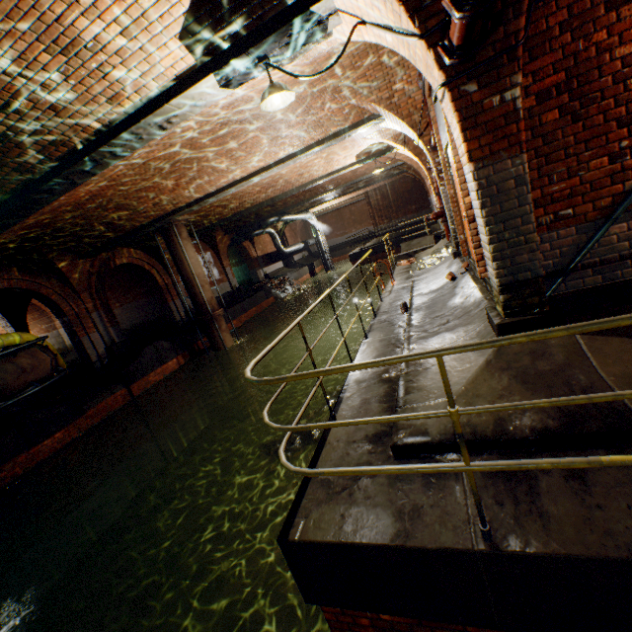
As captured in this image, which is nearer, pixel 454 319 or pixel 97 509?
pixel 454 319

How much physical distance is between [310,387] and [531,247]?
48.6 feet

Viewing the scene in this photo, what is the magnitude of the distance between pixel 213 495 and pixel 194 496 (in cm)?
79

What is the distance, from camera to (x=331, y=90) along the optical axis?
20.9 ft

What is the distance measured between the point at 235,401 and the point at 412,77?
13.6m

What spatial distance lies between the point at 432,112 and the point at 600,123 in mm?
4033

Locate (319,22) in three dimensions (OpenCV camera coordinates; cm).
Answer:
(4, -329, 354)

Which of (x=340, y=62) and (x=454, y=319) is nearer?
(x=454, y=319)

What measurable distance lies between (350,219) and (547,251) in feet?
119

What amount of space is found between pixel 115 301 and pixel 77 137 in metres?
17.5

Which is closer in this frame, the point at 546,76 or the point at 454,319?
the point at 546,76

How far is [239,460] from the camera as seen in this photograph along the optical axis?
12.8m

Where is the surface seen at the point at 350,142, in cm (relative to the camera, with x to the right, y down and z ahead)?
(118, -600, 1094)

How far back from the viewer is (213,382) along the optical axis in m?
16.0

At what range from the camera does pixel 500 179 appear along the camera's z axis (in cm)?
303

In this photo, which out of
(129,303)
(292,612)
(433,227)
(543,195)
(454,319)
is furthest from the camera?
(129,303)

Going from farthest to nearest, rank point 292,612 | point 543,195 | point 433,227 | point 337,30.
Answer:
point 433,227
point 292,612
point 337,30
point 543,195

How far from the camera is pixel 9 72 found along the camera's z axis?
3.29m

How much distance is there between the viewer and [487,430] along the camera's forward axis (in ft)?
8.77

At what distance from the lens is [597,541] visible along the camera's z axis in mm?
1769

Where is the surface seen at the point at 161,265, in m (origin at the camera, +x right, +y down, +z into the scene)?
(-8.38, -2.76, 17.14)

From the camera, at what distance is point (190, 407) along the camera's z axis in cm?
1409

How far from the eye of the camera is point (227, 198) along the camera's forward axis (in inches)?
511
